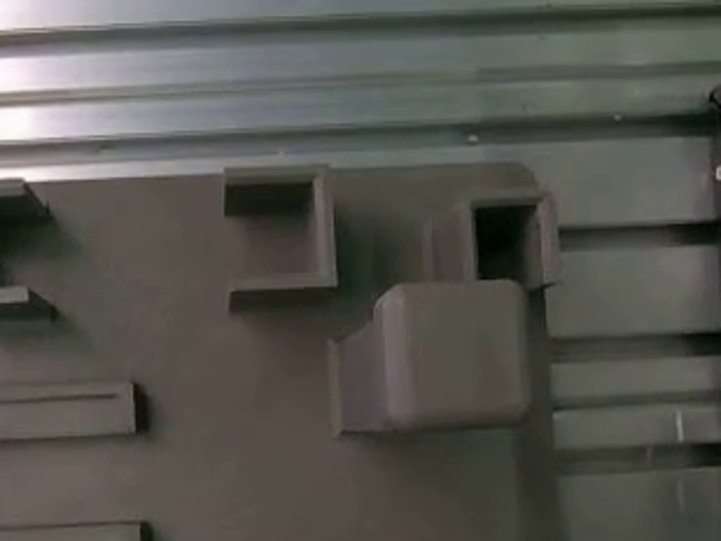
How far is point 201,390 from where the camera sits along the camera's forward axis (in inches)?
12.18

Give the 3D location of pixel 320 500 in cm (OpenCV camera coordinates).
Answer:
(-1.3, 7.8, 31.0)

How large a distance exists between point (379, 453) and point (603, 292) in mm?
100

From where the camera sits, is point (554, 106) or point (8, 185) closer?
point (8, 185)

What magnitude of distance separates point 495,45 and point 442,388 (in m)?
0.20

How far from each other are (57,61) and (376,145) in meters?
0.12

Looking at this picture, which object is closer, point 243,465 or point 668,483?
point 243,465

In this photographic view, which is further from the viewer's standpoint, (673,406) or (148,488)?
(673,406)

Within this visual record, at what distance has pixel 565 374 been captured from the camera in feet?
1.11

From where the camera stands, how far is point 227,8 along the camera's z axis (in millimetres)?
341

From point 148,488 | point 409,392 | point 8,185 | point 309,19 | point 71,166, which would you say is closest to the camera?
point 409,392

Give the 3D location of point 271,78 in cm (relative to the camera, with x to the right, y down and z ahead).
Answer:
(-3.2, -6.8, 33.9)

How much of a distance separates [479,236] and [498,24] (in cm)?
8.7

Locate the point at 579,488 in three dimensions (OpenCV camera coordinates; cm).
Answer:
(7.7, 7.8, 33.2)

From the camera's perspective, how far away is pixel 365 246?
1.074 feet

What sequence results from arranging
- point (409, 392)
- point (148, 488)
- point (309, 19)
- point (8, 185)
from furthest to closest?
point (309, 19)
point (148, 488)
point (8, 185)
point (409, 392)

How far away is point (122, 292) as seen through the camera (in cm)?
31.1

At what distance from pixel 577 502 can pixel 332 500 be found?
88mm

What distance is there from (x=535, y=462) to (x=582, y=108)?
0.421ft

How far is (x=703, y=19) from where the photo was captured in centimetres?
36.8

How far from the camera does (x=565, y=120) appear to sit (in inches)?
13.92

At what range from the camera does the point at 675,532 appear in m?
0.34

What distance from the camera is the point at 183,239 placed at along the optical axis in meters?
0.32
